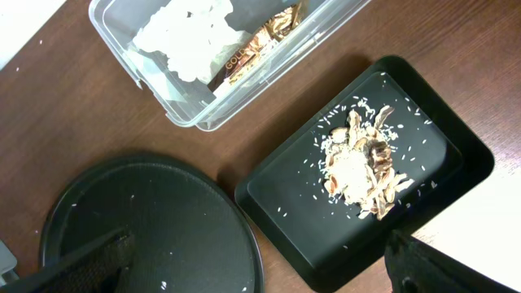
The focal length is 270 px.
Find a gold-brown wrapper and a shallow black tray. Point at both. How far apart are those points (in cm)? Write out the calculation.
Gold-brown wrapper: pixel (279, 25), depth: about 33.7 cm
Shallow black tray: pixel (330, 243), depth: about 36.8 cm
Gap in the image plane: about 30.0 cm
Depth gap = 36.8 - 33.7 = 3.1 cm
Distance = sqrt(gap in the image plane^2 + depth gap^2) = sqrt(30.0^2 + 3.1^2) = 30.2 cm
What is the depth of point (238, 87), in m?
0.300
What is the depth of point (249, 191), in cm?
38.1
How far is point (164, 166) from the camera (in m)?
0.397
